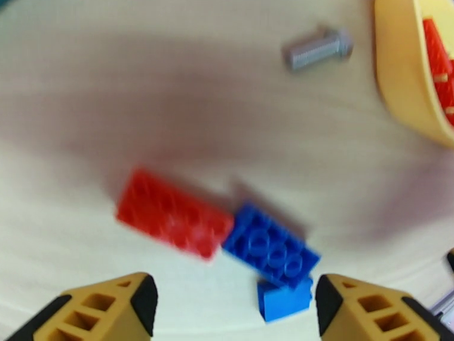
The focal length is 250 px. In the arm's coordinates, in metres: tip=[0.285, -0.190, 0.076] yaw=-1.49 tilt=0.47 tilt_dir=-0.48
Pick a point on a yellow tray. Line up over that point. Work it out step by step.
Yellow tray: at (399, 97)
Where the gripper would land: (214, 241)
Error right in the picture ≈ 0.140 m
Error up in the picture ≈ 0.095 m
Picture right, in the arm's axes = (cos(yaw), sin(yaw)) = (cos(-1.49), sin(-1.49)) = (0.081, -0.997)
Picture up, in the arm's axes = (-sin(yaw), cos(yaw)) = (0.997, 0.081)
Move = error right × picture right + error up × picture up = 0.140 × (0.081, -0.997) + 0.095 × (0.997, 0.081) = (0.106, -0.132) m
Target = tip + move = (0.285, -0.190) + (0.106, -0.132) = (0.391, -0.322) m
Distance to move = √(0.106² + (-0.132)²) = 0.169 m
Lined up before the move (within 0.02 m)? 0.169 ≥ 0.02, so no
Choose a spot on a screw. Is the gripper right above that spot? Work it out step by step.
Screw: at (316, 49)
Where the gripper would land: (214, 241)
Error right in the picture ≈ 0.068 m
Error up in the picture ≈ 0.120 m
Picture right, in the arm's axes = (cos(yaw), sin(yaw)) = (cos(-1.49), sin(-1.49)) = (0.081, -0.997)
Picture up, in the arm's axes = (-sin(yaw), cos(yaw)) = (0.997, 0.081)
Move = error right × picture right + error up × picture up = 0.068 × (0.081, -0.997) + 0.120 × (0.997, 0.081) = (0.125, -0.058) m
Target = tip + move = (0.285, -0.190) + (0.125, -0.058) = (0.410, -0.248) m
Distance to move = √(0.125² + (-0.058)²) = 0.138 m
Lined up (within 0.02 m)? 0.138 ≥ 0.02, so no
